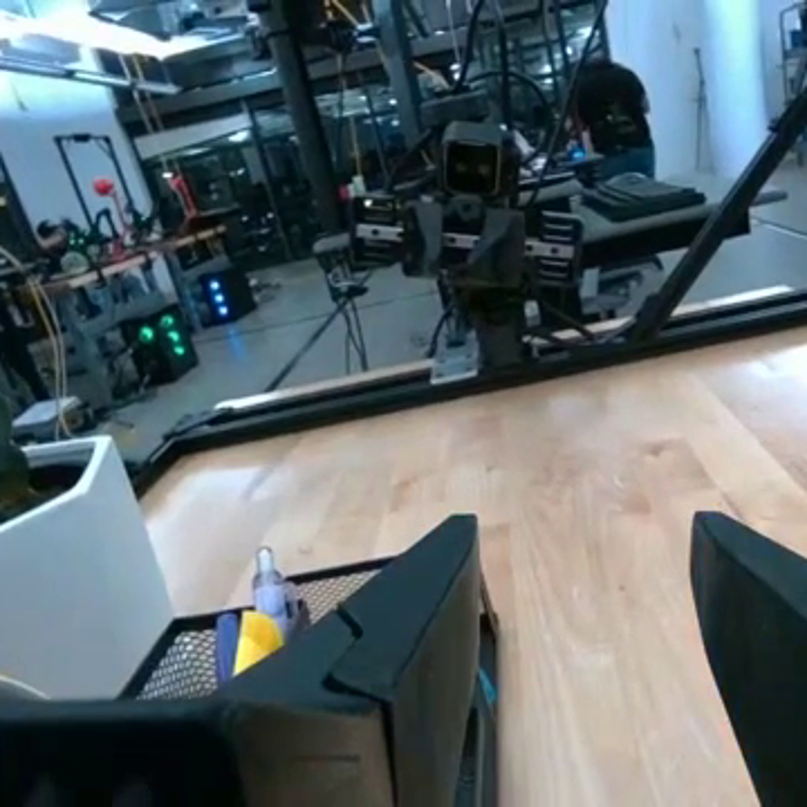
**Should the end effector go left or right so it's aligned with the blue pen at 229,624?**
Left.

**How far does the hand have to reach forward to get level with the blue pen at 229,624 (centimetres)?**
11.7 centimetres.

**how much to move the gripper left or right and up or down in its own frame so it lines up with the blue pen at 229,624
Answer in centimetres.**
Left 11.0 centimetres / down 10.2 centimetres.

